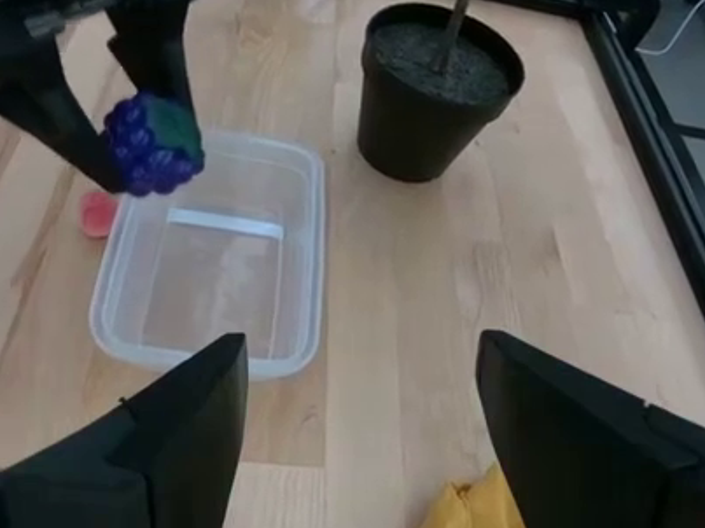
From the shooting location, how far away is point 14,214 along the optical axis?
35.8cm

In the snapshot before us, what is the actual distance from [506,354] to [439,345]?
297 mm

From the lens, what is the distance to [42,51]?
217 millimetres

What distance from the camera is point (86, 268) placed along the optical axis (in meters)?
0.350

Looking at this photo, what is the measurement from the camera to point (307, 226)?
366mm

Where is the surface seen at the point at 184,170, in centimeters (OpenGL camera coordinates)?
(-8.0, 4.4, -26.2)

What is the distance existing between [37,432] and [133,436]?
27.7 cm

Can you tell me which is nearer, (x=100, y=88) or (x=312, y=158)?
(x=312, y=158)

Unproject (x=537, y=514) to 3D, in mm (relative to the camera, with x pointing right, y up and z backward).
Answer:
(27, -37, -86)

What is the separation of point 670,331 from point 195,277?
0.355 m

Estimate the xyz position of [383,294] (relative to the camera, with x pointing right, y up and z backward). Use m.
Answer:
(0.021, -0.021, -0.399)

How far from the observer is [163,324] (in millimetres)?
342

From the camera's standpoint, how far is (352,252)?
16.27 inches

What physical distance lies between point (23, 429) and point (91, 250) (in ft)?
0.393

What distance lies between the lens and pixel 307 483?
313mm

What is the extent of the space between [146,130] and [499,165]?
342 millimetres

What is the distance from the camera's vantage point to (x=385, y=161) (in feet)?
1.491

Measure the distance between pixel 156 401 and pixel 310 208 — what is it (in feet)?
0.993

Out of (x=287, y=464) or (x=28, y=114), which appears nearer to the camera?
(x=28, y=114)

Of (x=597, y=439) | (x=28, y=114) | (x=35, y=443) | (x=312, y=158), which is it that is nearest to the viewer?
(x=597, y=439)

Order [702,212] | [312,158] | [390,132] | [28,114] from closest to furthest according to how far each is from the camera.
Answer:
[28,114] < [312,158] < [390,132] < [702,212]

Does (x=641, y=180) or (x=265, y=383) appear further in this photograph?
(x=641, y=180)

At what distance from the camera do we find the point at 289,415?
0.332m
